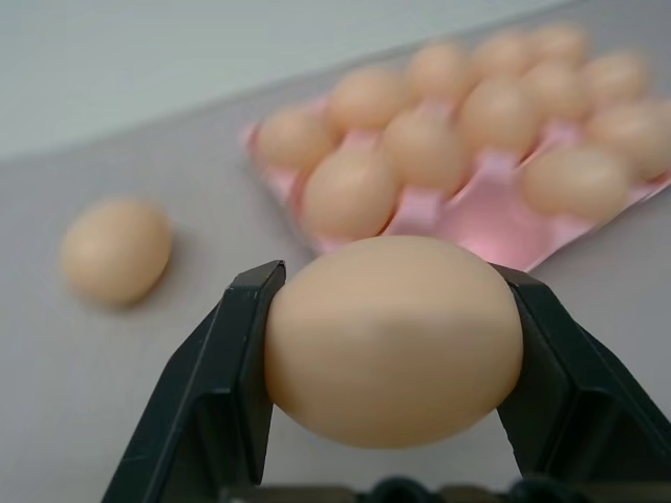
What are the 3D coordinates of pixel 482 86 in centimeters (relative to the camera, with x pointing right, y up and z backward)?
(7.4, 8.4, -20.4)

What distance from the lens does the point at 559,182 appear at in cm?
17.5

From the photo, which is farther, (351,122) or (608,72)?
(608,72)

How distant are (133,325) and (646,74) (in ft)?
0.994

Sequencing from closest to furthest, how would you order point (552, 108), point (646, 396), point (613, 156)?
point (646, 396)
point (613, 156)
point (552, 108)

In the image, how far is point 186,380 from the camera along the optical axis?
0.207ft

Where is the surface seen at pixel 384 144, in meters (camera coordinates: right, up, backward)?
(0.022, 0.049, -0.182)

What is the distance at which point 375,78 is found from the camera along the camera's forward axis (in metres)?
0.204

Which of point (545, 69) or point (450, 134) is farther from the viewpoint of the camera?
point (545, 69)

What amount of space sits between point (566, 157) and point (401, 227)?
8.0 cm

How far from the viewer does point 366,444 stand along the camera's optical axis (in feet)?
0.239

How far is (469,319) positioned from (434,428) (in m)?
0.020

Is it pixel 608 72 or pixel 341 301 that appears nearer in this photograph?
pixel 341 301

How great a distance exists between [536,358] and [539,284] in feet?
0.058

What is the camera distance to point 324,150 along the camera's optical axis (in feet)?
0.624

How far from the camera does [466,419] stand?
0.070m

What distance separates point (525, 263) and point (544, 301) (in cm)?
10.6

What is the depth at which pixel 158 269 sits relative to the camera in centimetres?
17.4

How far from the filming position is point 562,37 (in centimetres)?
25.2

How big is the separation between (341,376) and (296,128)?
0.473 feet

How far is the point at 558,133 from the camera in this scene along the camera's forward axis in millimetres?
204

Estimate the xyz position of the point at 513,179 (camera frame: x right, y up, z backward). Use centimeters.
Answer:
(8.1, 3.4, -18.7)

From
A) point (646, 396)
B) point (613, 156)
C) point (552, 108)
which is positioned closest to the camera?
point (646, 396)
